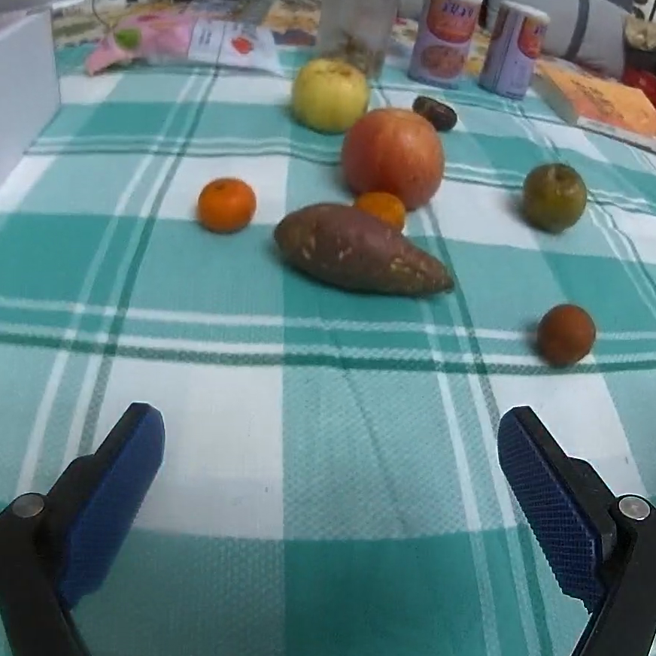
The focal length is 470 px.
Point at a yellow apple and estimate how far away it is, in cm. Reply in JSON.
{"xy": [329, 93], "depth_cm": 34.1}
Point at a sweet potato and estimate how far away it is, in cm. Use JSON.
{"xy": [359, 251], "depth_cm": 22.0}
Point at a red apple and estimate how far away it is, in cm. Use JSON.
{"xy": [392, 154], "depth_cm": 26.7}
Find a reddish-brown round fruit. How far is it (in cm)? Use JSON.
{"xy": [566, 334], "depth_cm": 21.1}
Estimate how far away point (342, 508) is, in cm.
15.7
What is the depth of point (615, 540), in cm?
6.1
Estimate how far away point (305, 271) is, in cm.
24.5
